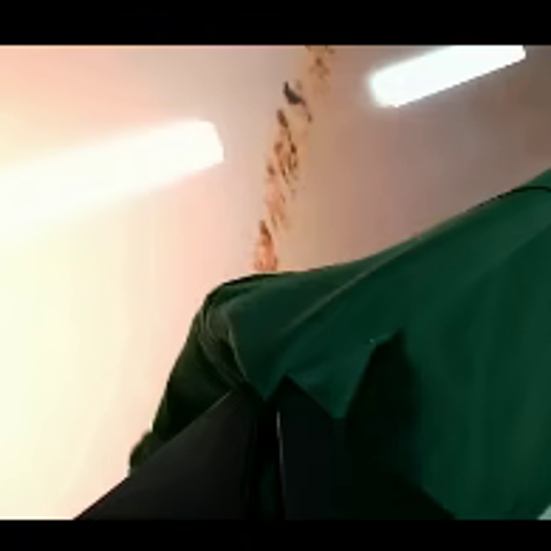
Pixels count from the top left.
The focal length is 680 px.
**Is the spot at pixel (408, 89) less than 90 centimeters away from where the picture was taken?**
yep

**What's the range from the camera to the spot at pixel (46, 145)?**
approx. 43.3 centimeters

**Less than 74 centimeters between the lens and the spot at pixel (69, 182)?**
yep

